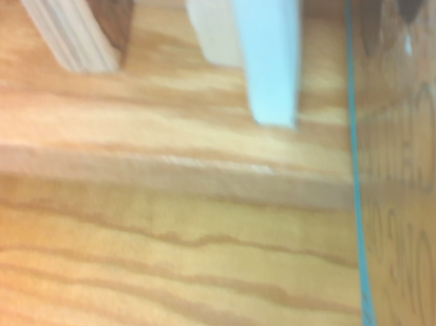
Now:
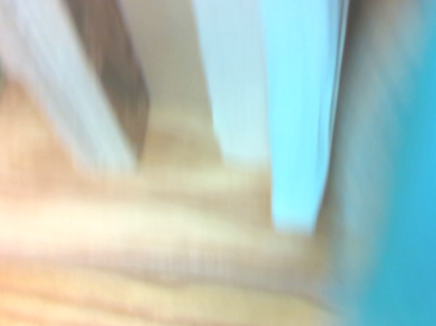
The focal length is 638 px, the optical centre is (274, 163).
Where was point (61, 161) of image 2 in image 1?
[48, 61]
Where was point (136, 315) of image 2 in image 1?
[157, 275]
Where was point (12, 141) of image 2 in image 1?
[0, 43]
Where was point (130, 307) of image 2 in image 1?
[151, 267]
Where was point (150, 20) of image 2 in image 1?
out of view
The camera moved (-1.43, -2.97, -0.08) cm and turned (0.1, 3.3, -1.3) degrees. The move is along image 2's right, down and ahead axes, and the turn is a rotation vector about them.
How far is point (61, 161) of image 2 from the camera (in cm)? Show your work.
Same point in image 1: (48, 61)
Lens distortion: small
With the camera's turn undone = (48, 61) rotated by (-0.1, -3.3, 1.3) degrees = (8, 54)
Disparity in y = 54 - 161 = -107 px
Pixels from centre = 54 - 163 = -109 px
Depth = (focal length * move down - pixels from centre * move ahead) / disparity = (638 * (-2.97) - (-109) * (-0.08)) / (-107) = (-1894.86 - 8.72) / (-107) = -1903.58 / (-107) = 17.8 cm
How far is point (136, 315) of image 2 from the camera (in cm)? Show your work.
Same point in image 1: (157, 275)
Lens distortion: small
With the camera's turn undone = (157, 275) rotated by (-0.1, -3.3, 1.3) degrees = (116, 274)
Disparity in y = 274 - 315 = -41 px
Pixels from centre = 274 - 163 = 111 px
Depth = (focal length * move down - pixels from centre * move ahead) / disparity = (638 * (-2.97) - 111 * (-0.08)) / (-41) = (-1894.86 - (-8.88)) / (-41) = -1885.98 / (-41) = 46.0 cm
